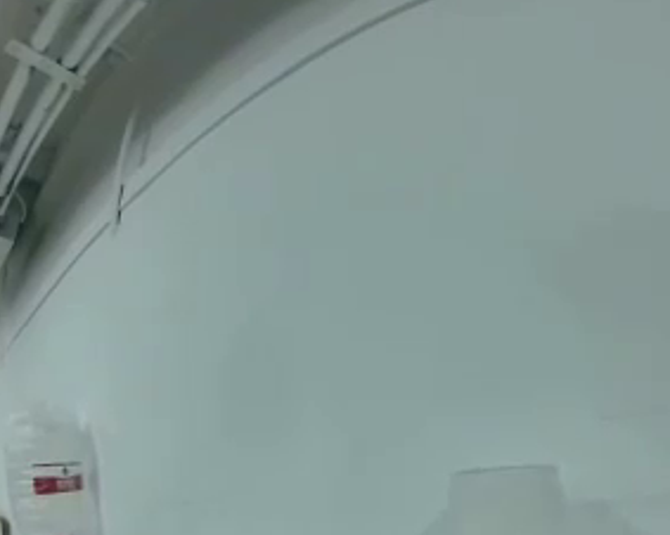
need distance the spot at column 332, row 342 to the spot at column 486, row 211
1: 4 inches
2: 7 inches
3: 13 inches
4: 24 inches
3
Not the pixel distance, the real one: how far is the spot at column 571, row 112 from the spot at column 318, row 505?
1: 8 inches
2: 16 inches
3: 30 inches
3
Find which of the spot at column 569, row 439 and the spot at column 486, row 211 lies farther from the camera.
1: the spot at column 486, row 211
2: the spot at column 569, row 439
1
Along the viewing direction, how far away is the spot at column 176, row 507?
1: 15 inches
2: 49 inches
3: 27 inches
3
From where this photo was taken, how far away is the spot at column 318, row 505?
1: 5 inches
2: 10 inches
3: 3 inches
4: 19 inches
4
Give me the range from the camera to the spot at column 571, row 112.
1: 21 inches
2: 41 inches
1
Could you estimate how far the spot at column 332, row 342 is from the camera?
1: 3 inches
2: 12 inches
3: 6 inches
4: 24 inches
4
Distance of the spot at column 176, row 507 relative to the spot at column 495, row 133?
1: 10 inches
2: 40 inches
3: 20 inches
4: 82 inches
2
